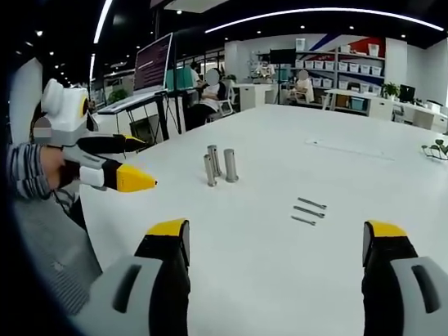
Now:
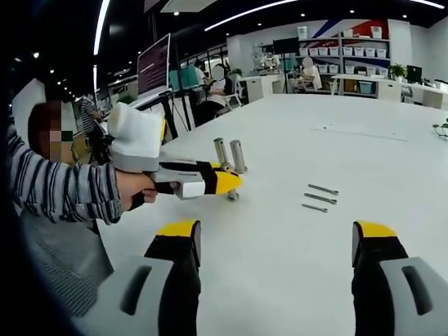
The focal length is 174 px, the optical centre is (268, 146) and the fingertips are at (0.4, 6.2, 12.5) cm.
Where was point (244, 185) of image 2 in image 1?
[234, 194]
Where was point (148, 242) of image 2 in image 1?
[137, 241]
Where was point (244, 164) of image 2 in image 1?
[235, 173]
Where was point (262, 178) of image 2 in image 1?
[252, 188]
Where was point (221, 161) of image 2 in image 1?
[213, 168]
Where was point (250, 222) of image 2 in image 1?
[238, 231]
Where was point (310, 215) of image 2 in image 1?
[299, 227]
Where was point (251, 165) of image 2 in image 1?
[242, 174]
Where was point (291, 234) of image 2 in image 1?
[280, 244]
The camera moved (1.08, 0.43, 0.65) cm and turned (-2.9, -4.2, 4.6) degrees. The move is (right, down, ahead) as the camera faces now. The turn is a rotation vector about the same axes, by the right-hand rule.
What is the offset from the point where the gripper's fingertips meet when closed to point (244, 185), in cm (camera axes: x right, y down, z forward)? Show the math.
Match in image 1: (234, 194)
Lens distortion: small
Without the rotation = (234, 194) rotated by (2.9, 4.2, -4.6) degrees = (251, 186)
Parallax in x = 251 - 244 = 7 px, too small to triangulate
Depth: about 30.0 cm
Right of the camera: about -4.2 cm
Down from the camera: about 6.9 cm
Offset = (right, down, depth) - fingertips = (-4.2, 6.9, 30.0) - (0.4, 6.2, 12.5) = (-4.6, 0.7, 17.5) cm
Between the fingers? no
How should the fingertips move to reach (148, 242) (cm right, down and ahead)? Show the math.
Match in image 1: (137, 241)
Lens distortion: too large to triangulate
Depth: about 18.2 cm
Right of the camera: about -17.8 cm
Down from the camera: about 14.2 cm
Offset = (right, down, depth) - fingertips = (-17.8, 14.2, 18.2) - (0.4, 6.2, 12.5) = (-18.2, 8.0, 5.7) cm
Between the fingers? no
